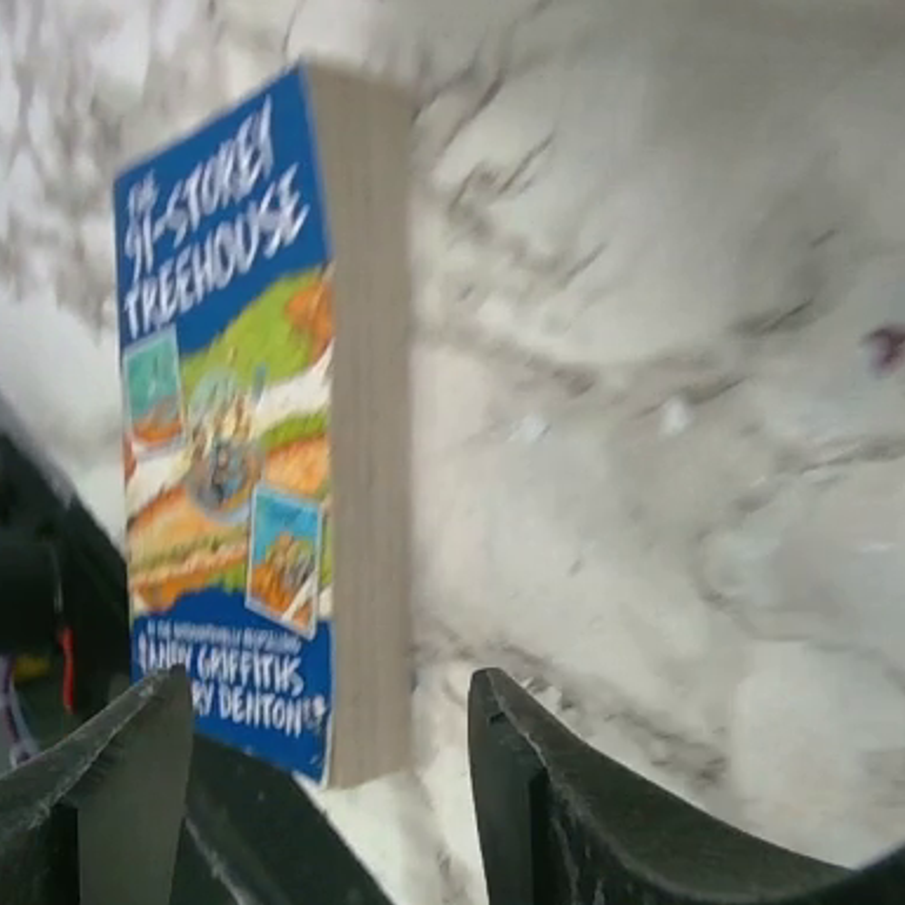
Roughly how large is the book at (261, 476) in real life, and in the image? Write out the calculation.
Physical size ≈ 19.7 cm
Edge pixels: (260, 757), (263, 85)
Apparent size = √((263 − 260)² + (757 − 85)²) = 672 px
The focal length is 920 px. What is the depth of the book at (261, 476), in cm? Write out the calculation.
Distance from the camera = focal length × physical size ÷ apparent size = 920 × 19.7 ÷ 672 = 27.0 cm
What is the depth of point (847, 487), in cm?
18.1
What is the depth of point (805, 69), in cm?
17.9
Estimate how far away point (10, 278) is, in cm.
46.5
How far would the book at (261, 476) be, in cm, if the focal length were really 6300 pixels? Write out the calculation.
Distance from the camera = focal length × physical size ÷ apparent size = 6300 × 19.7 ÷ 672 = 184.7 cm
